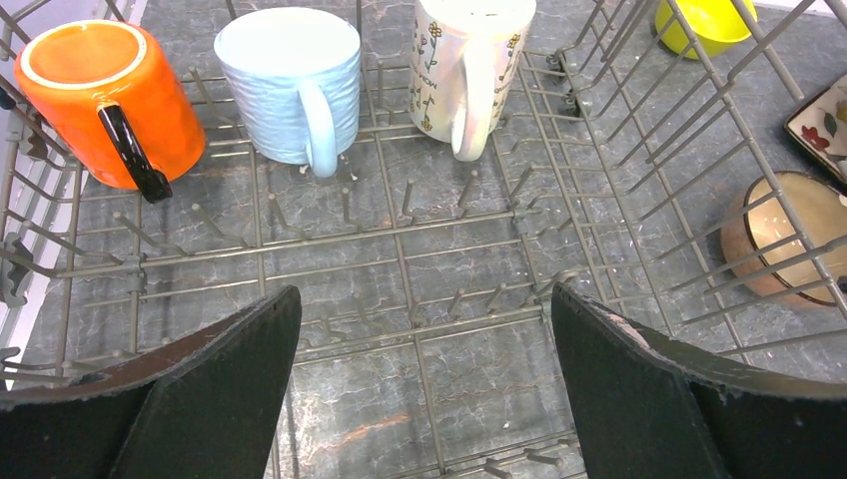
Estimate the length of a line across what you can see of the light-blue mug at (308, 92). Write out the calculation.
Actual span ≈ 8.9 cm
Edge pixels: (232, 92), (359, 92)
Span in pixels = 359 − 232 = 127 px
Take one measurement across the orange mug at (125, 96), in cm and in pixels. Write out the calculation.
Actual span ≈ 8.6 cm
Edge pixels: (68, 145), (167, 63)
Span in pixels = √((167 − 68)² + (145 − 63)²) = 129 px
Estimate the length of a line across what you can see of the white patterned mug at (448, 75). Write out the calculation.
Actual span ≈ 7.9 cm
Edge pixels: (411, 73), (511, 81)
Span in pixels = √((511 − 411)² + (81 − 73)²) = 100 px
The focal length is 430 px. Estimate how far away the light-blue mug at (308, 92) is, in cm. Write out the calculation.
Depth = focal length × actual span / span in pixels = 430 × 8.9 / 127 = 30.1 cm
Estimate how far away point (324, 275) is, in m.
0.372
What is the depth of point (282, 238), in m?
0.379
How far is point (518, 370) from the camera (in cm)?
36.6
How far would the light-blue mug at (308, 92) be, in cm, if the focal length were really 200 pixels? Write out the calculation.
Depth = focal length × actual span / span in pixels = 200 × 8.9 / 127 = 14.0 cm
